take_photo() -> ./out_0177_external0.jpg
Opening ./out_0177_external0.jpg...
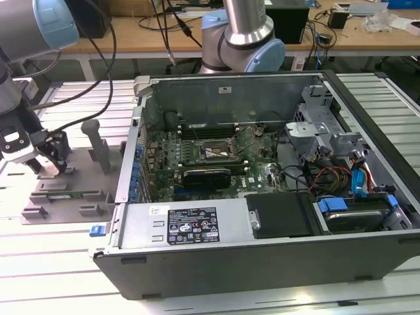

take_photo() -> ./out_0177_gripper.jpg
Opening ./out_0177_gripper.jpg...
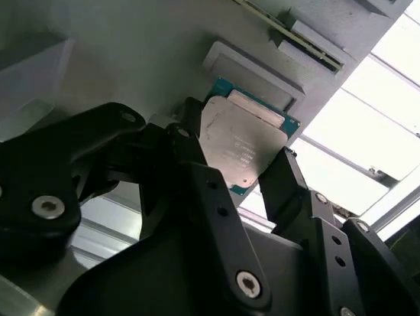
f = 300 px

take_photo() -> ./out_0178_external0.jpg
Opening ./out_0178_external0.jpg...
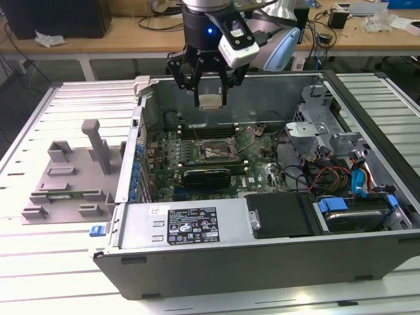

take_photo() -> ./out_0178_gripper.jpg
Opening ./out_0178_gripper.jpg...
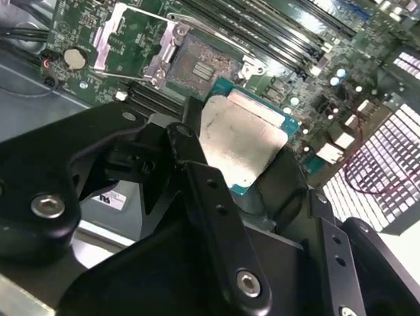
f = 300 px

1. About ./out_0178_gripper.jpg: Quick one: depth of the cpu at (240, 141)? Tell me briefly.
14.7 cm from the camera.
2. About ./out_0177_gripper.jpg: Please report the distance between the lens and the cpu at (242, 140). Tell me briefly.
Its depth is about 14.6 cm.
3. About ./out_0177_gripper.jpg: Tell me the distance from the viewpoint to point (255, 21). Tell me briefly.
The depth is 15.4 cm.
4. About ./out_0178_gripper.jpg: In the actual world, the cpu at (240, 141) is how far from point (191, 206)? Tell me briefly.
Somewhere around 7.1 cm.
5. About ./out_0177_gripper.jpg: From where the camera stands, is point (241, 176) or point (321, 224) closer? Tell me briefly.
The closer one is point (321, 224).
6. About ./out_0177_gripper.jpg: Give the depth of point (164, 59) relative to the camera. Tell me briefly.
I'd say 16.8 cm.
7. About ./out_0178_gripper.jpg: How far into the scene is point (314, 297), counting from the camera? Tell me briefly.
Roughly 7.6 cm from the viewpoint.
